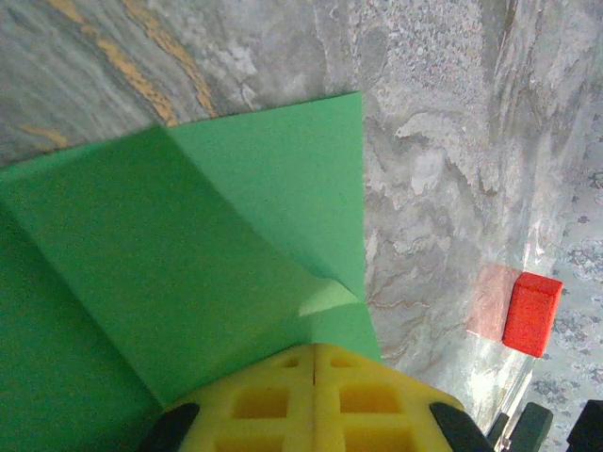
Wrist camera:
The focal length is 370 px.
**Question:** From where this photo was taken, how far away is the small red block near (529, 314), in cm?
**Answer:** 29.6 centimeters

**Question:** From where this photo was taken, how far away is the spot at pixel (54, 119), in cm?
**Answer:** 4.4 centimeters

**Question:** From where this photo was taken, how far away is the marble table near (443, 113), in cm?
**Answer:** 12.4 centimeters

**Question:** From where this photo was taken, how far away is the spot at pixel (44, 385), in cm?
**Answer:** 4.9 centimeters

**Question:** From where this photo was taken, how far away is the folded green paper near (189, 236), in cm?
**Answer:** 6.0 centimeters

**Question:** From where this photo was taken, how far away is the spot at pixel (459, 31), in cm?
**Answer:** 11.9 centimeters

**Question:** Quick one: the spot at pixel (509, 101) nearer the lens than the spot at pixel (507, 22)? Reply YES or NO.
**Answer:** NO

